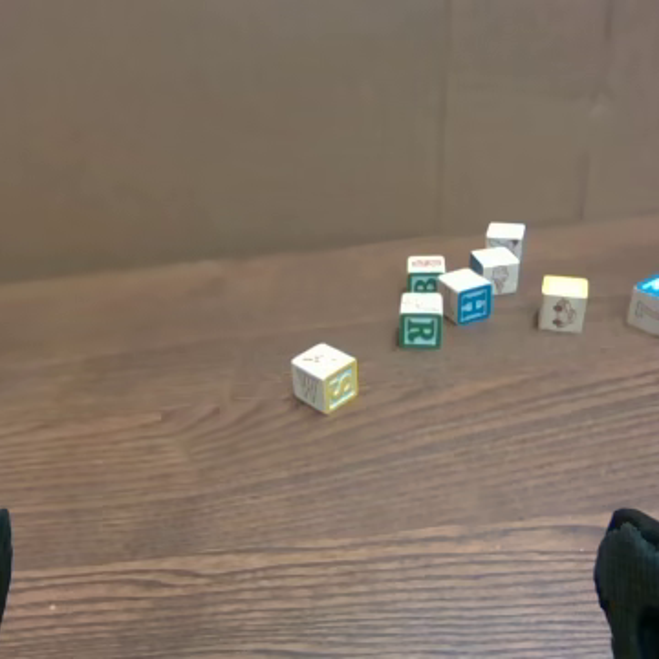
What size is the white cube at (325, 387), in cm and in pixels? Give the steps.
True size ~ 4.5 cm
Edges: (323, 344), (327, 412)
Size in the image = sqrt((327 - 323)**2 + (412 - 344)**2) = 68 px
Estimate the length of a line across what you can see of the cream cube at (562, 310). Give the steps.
True size ~ 3.9 cm
Edges: (561, 329), (566, 277)
Size in the image = sqrt((566 - 561)**2 + (329 - 277)**2) = 52 px
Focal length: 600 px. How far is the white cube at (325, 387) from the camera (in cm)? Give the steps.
Distance from the camera = focal length * true size / size in the image = 600 * 4.5 / 68 = 39.7 cm
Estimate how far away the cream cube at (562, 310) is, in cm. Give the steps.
Distance from the camera = focal length * true size / size in the image = 600 * 3.9 / 52 = 45.0 cm
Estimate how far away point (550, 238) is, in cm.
58.2
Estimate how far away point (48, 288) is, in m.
0.609
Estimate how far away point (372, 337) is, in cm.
46.2
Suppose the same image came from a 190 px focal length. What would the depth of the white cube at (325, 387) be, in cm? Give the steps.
Distance from the camera = focal length * true size / size in the image = 190 * 4.5 / 68 = 12.6 cm
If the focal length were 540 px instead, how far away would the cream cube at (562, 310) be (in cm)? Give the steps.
Distance from the camera = focal length * true size / size in the image = 540 * 3.9 / 52 = 40.5 cm
